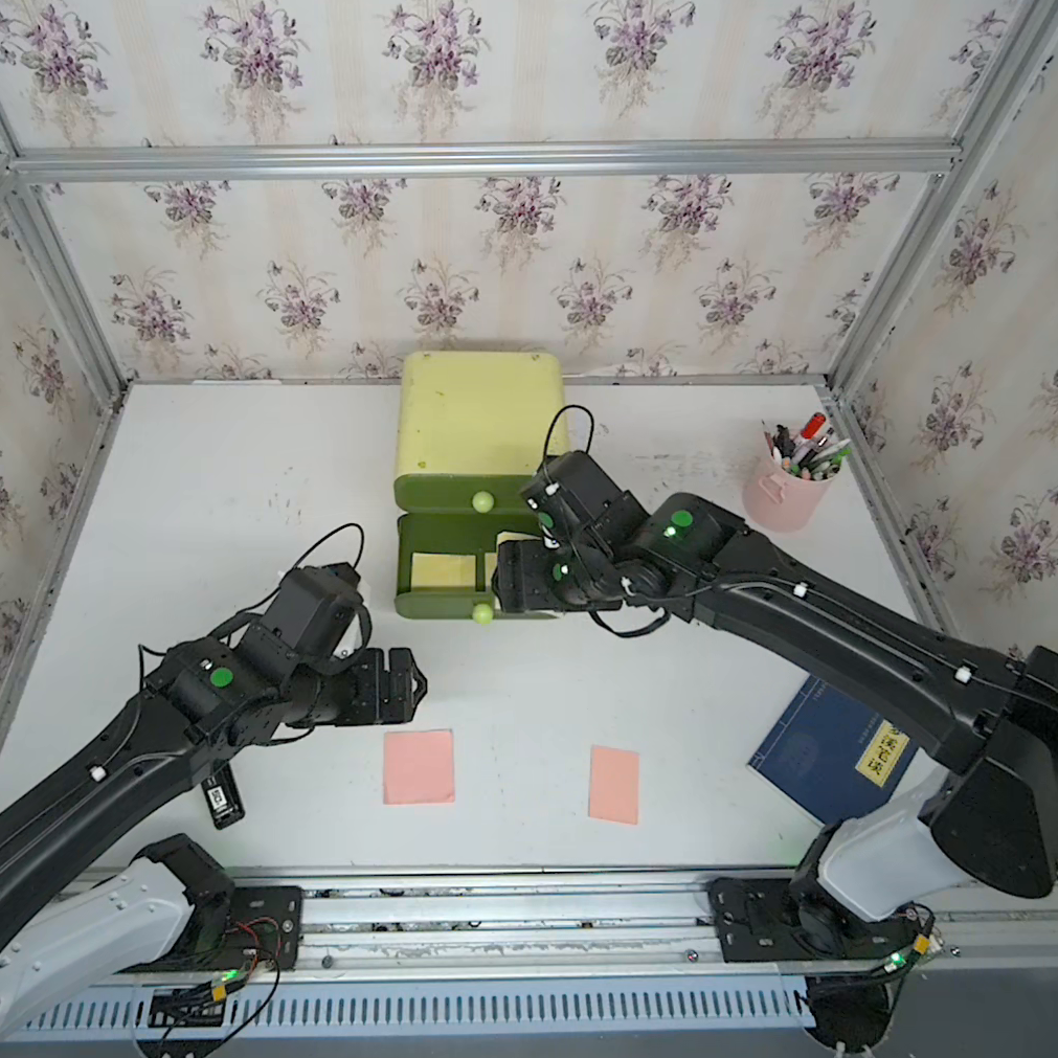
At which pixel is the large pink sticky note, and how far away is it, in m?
(419, 768), 0.847 m
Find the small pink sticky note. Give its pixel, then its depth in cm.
(612, 770), 85.4 cm
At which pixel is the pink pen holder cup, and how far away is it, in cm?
(774, 498), 99.8 cm
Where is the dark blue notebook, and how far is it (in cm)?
(812, 755), 84.7 cm
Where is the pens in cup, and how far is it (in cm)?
(813, 451), 101.5 cm
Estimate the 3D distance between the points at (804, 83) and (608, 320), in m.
0.406
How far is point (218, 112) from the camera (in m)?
0.940
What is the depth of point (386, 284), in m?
1.143
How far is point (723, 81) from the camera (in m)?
0.929
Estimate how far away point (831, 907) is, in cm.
65.0
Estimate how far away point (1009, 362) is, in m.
0.944
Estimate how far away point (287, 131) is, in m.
0.965
